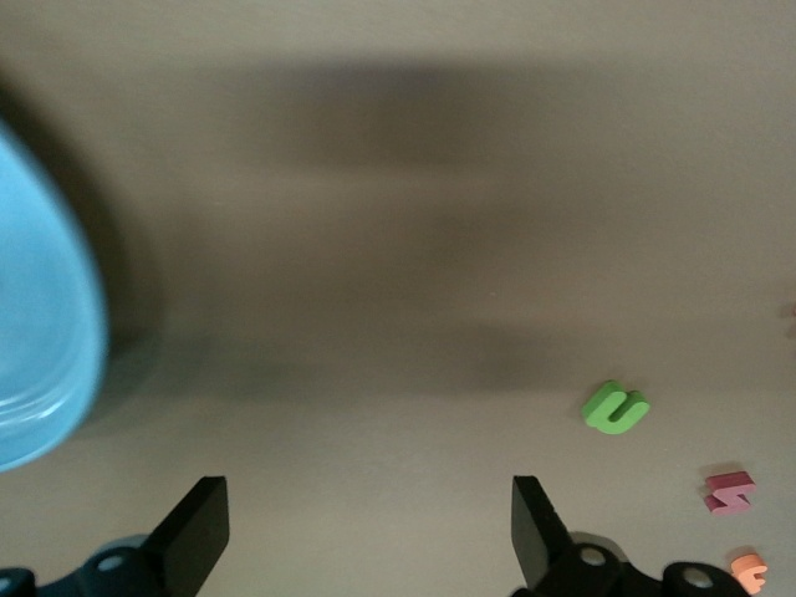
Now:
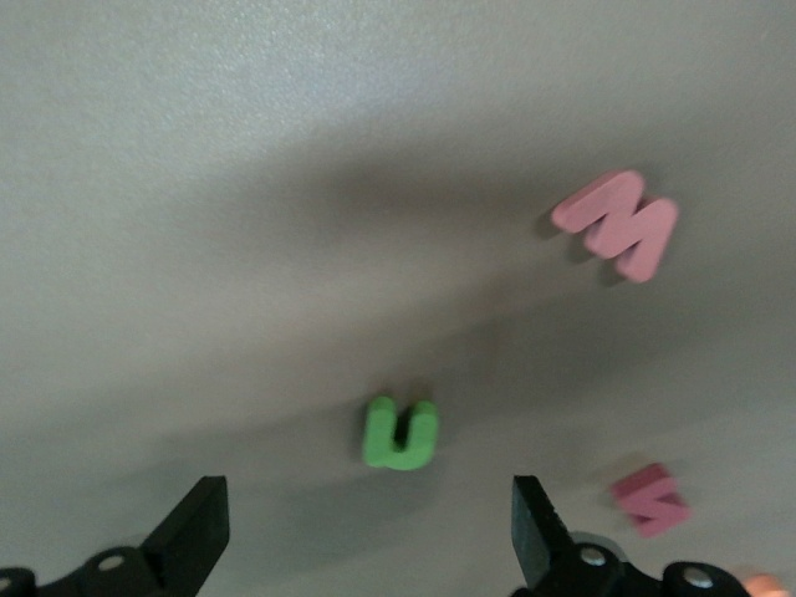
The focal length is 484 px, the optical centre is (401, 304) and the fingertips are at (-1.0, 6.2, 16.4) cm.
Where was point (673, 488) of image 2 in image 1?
[750, 486]
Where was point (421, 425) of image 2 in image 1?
[635, 408]
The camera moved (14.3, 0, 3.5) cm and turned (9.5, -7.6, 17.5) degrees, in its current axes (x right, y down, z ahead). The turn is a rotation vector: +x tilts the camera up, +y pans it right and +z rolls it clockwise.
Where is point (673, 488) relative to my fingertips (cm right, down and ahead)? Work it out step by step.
Same point in image 1: (750, 486)
Lens distortion: small
Without the rotation = (750, 486) rotated by (-9.5, 7.6, -17.5) degrees = (949, 462)
Parallax in x = 949 - 673 = 276 px
Pixels from centre = 949 - 401 = 548 px
Depth = (focal length * move right - pixels from centre * move ahead) / parallax = (484 * 14.3 - 548 * 3.5) / 276 = (6921.2 - 1918) / 276 = 5003.2 / 276 = 18.1 cm
Right of the camera: about 10.3 cm
Down from the camera: about 7.0 cm
From the fingertips = (right, down, depth) - fingertips = (10.3, 7.0, 18.1) - (-1.0, 6.2, 16.4) = (11.3, 0.8, 1.7) cm
Would the fingertips close on that exact spot? no
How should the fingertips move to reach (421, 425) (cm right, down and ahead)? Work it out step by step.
Same point in image 1: (635, 408)
Lens distortion: small
Without the rotation = (635, 408) rotated by (-9.5, 7.6, -17.5) degrees = (768, 410)
Parallax in x = 768 - 421 = 347 px
Pixels from centre = 768 - 401 = 367 px
Depth = (focal length * move right - pixels from centre * move ahead) / parallax = (484 * 14.3 - 367 * 3.5) / 347 = (6921.2 - 1284.5) / 347 = 5636.7 / 347 = 16.2 cm
Right of the camera = (x - centre x) * depth / focal length = (421 - 401) * 16.2 / 484 = 0.7 cm
Down from the camera = (y - centre y) * depth / focal length = (425 - 304) * 16.2 / 484 = 4.0 cm
From the fingertips = (right, down, depth) - fingertips = (0.7, 4.0, 16.2) - (-1.0, 6.2, 16.4) = (1.7, -2.2, -0.2) cm
Would the fingertips close on that exact spot? no
